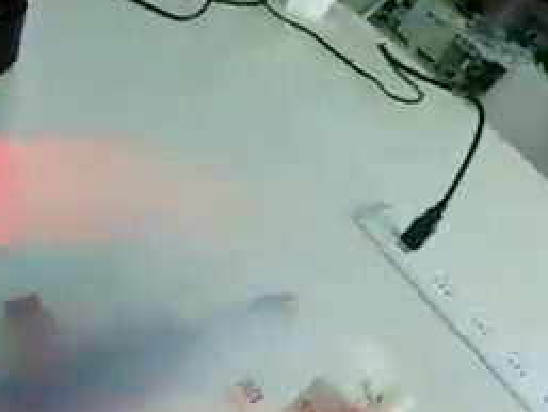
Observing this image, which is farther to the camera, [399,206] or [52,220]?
[399,206]

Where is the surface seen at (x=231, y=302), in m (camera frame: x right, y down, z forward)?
(-0.025, 0.054, 0.253)

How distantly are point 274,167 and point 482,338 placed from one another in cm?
22.7

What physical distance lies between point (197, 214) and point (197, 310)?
0.269ft

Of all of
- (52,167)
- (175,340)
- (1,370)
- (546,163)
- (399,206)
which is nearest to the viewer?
(1,370)

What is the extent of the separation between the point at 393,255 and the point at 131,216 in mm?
210

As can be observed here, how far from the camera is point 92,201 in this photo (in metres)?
0.27

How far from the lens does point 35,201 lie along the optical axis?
0.24 metres

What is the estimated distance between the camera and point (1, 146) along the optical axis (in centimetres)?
26.5

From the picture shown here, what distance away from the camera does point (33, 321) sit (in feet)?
0.62

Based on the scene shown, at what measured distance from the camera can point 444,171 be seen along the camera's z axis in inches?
23.15

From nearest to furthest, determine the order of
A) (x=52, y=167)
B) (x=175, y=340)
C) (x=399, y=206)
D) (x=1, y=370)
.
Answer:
1. (x=1, y=370)
2. (x=175, y=340)
3. (x=52, y=167)
4. (x=399, y=206)

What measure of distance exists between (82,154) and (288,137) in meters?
0.22

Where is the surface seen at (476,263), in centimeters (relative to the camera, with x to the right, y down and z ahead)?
(19.9, 5.8, 41.2)

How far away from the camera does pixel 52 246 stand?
22.8 centimetres

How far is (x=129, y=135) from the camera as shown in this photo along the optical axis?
34.1 centimetres

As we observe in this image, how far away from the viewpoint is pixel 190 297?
0.24 metres

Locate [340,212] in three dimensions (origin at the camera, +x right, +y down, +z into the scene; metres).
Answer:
(0.056, 0.005, 0.381)

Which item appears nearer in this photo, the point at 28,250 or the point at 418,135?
the point at 28,250

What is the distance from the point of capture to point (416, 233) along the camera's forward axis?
37.6 centimetres

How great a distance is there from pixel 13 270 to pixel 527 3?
16.935ft

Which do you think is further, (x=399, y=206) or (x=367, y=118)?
(x=367, y=118)

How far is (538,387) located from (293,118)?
370mm
